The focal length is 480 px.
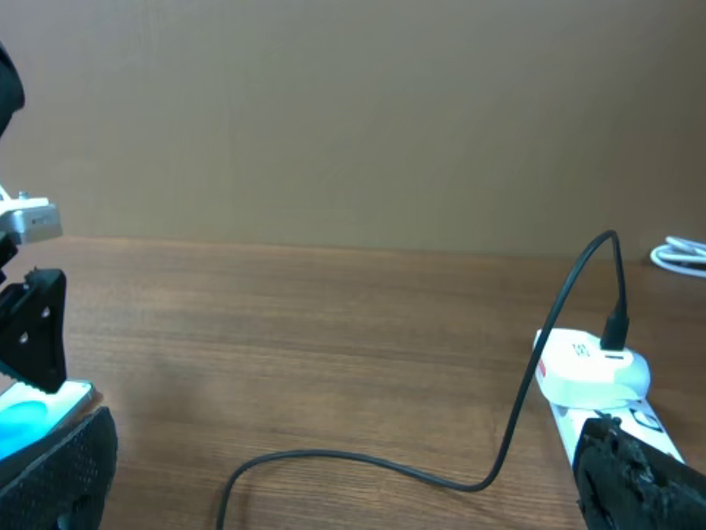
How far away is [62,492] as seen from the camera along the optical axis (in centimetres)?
7.7

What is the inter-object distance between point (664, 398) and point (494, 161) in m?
0.315

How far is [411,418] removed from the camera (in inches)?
14.16

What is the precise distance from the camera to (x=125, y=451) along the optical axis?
328 millimetres

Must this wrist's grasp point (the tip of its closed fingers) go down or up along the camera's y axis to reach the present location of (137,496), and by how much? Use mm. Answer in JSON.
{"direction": "down", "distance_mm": 111}

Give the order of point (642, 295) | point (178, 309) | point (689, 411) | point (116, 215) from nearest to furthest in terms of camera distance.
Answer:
point (689, 411), point (178, 309), point (642, 295), point (116, 215)

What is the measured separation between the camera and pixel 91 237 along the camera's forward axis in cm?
68.0

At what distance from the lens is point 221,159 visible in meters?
0.614

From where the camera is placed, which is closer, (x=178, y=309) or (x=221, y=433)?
(x=221, y=433)

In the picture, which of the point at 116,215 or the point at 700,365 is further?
the point at 116,215

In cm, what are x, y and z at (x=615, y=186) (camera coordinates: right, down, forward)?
(32.0, -9.6, 58.2)

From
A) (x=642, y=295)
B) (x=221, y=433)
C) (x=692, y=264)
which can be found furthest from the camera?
(x=692, y=264)

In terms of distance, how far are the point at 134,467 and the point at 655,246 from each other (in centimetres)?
63.1

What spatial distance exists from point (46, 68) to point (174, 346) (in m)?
0.412

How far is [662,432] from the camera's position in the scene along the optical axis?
0.320m

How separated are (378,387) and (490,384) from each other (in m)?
0.093

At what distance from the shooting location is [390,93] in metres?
0.558

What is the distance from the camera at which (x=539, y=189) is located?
0.592 meters

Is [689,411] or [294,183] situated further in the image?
[294,183]

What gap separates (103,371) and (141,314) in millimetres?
95

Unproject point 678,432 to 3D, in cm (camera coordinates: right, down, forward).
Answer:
(24.0, 12.3, 35.1)

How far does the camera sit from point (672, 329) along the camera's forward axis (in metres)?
0.477

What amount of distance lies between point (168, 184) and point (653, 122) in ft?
1.973

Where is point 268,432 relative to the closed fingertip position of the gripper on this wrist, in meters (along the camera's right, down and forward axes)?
(-0.060, 0.087, 0.252)

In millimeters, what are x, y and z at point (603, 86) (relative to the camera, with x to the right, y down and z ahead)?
(280, -200, 533)

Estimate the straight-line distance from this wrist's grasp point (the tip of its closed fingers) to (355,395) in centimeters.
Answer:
29.6

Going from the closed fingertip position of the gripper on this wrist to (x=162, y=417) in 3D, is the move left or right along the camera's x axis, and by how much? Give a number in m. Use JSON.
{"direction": "left", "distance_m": 0.143}
